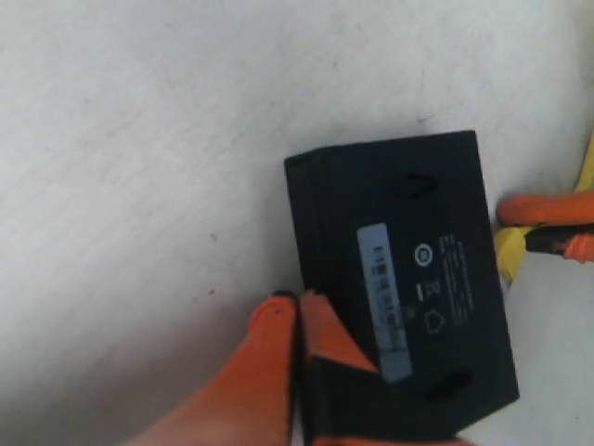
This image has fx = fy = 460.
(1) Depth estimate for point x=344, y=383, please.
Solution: 7.6 centimeters.
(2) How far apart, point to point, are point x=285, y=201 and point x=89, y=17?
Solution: 6.9 centimeters.
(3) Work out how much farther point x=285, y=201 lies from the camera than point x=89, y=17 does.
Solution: 2.6 centimeters.
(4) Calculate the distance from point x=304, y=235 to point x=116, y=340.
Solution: 5.3 centimeters.
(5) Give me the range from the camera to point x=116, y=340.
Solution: 11.0 centimeters.
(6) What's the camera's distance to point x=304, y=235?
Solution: 12.4 centimeters.
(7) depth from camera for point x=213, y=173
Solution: 12.4 centimeters.
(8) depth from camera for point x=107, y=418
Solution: 10.6 centimeters.
